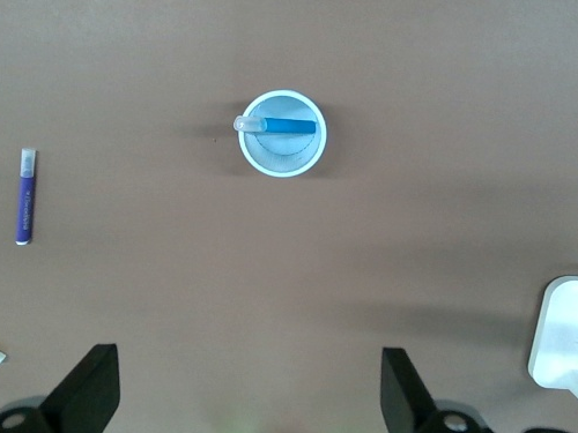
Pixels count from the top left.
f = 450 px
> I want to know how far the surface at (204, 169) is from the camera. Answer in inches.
22.4 inches
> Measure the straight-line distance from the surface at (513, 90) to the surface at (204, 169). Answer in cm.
39.3 centimetres
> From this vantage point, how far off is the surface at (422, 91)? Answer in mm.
537 millimetres
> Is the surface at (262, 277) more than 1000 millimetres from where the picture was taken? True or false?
false
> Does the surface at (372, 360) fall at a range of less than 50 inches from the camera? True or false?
true
